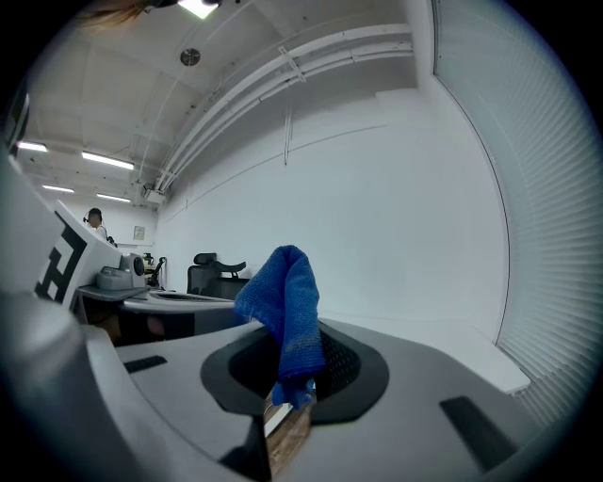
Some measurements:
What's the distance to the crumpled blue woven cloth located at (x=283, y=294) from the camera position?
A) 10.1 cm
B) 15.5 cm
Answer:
A
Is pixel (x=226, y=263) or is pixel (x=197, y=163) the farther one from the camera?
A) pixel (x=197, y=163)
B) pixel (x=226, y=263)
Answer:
A
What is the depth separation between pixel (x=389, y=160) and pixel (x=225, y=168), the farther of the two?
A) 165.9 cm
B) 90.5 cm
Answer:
B
